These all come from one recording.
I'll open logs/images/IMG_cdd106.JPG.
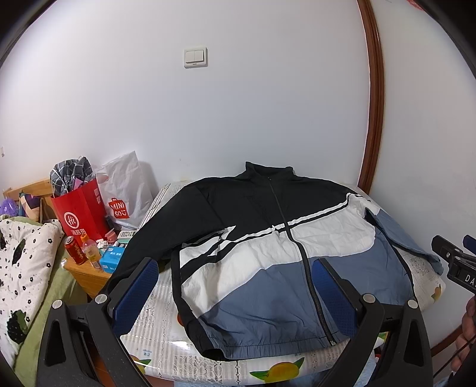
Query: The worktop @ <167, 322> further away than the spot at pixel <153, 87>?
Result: No.
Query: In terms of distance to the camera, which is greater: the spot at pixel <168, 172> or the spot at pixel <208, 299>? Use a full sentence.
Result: Measured from the camera, the farther of the spot at pixel <168, 172> and the spot at pixel <208, 299> is the spot at pixel <168, 172>.
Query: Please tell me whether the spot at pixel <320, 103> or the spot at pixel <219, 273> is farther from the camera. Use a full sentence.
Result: Of the spot at pixel <320, 103> and the spot at pixel <219, 273>, the camera is farther from the spot at pixel <320, 103>.
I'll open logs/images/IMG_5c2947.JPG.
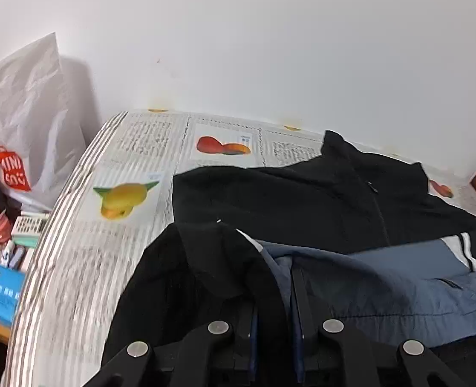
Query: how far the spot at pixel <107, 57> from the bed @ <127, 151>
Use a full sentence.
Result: The distance separating the spot at pixel <107, 57> and the bed @ <127, 151> is roughly 19.7 centimetres.
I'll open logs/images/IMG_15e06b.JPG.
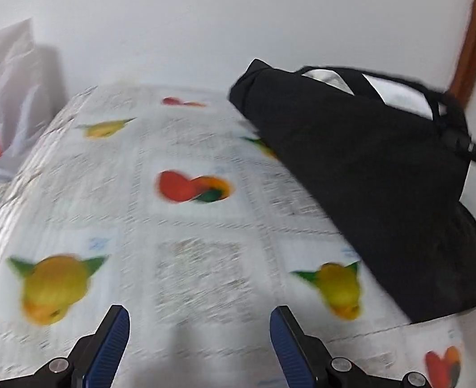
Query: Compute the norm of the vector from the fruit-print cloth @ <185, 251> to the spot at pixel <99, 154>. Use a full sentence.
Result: Between the fruit-print cloth @ <185, 251> and the spot at pixel <99, 154>, the distance is 17.4 centimetres.
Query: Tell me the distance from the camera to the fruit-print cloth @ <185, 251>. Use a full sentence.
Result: From the viewpoint of this photo, the fruit-print cloth @ <185, 251> is 22.4 centimetres away.
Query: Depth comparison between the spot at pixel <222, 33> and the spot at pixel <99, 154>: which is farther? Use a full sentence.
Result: Depth comparison of the spot at pixel <222, 33> and the spot at pixel <99, 154>: the farther is the spot at pixel <222, 33>.
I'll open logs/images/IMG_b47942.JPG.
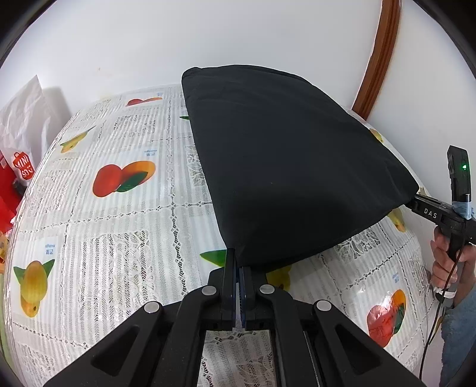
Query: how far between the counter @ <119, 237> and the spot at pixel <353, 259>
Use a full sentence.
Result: The real-world distance between the counter @ <119, 237> and the spot at pixel <353, 259> is approximately 23.7 centimetres.
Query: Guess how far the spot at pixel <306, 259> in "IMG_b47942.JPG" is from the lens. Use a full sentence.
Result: Looking through the camera, the spot at pixel <306, 259> in "IMG_b47942.JPG" is about 15.4 centimetres away.
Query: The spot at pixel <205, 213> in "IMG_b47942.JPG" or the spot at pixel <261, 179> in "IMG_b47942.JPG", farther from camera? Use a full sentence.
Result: Between the spot at pixel <205, 213> in "IMG_b47942.JPG" and the spot at pixel <261, 179> in "IMG_b47942.JPG", the object deeper in the scene is the spot at pixel <205, 213> in "IMG_b47942.JPG".
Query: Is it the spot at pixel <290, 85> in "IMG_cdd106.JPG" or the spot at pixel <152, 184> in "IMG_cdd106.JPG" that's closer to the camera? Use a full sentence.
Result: Between the spot at pixel <290, 85> in "IMG_cdd106.JPG" and the spot at pixel <152, 184> in "IMG_cdd106.JPG", the one that comes first in depth is the spot at pixel <290, 85> in "IMG_cdd106.JPG".
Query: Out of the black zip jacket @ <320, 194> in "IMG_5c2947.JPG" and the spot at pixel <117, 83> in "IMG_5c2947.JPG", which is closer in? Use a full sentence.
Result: Between the black zip jacket @ <320, 194> in "IMG_5c2947.JPG" and the spot at pixel <117, 83> in "IMG_5c2947.JPG", the lens is nearest to the black zip jacket @ <320, 194> in "IMG_5c2947.JPG".
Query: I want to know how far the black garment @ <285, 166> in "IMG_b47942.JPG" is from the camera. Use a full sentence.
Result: The distance from the camera to the black garment @ <285, 166> in "IMG_b47942.JPG" is 14.9 centimetres.
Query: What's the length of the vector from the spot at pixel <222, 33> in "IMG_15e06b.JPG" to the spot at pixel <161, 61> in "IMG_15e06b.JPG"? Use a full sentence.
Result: Taking depth into account, the spot at pixel <222, 33> in "IMG_15e06b.JPG" and the spot at pixel <161, 61> in "IMG_15e06b.JPG" are 13.7 centimetres apart.
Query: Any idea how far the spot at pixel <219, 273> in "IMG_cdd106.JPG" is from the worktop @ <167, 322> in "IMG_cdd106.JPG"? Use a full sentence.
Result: A string stretched from the spot at pixel <219, 273> in "IMG_cdd106.JPG" to the worktop @ <167, 322> in "IMG_cdd106.JPG" would measure 14.9 centimetres.
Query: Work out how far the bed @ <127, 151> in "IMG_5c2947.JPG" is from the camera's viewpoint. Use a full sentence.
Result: From the look of it, the bed @ <127, 151> in "IMG_5c2947.JPG" is 35.3 centimetres from the camera.
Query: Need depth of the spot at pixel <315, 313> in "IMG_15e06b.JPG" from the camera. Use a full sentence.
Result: The spot at pixel <315, 313> in "IMG_15e06b.JPG" appears at a camera distance of 20.8 centimetres.
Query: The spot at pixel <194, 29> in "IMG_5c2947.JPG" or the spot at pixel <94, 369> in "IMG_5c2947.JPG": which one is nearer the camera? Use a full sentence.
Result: In the comparison between the spot at pixel <194, 29> in "IMG_5c2947.JPG" and the spot at pixel <94, 369> in "IMG_5c2947.JPG", the closer to the camera is the spot at pixel <94, 369> in "IMG_5c2947.JPG".
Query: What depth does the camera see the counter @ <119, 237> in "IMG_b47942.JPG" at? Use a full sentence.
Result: The photo places the counter @ <119, 237> in "IMG_b47942.JPG" at a depth of 14.3 centimetres.
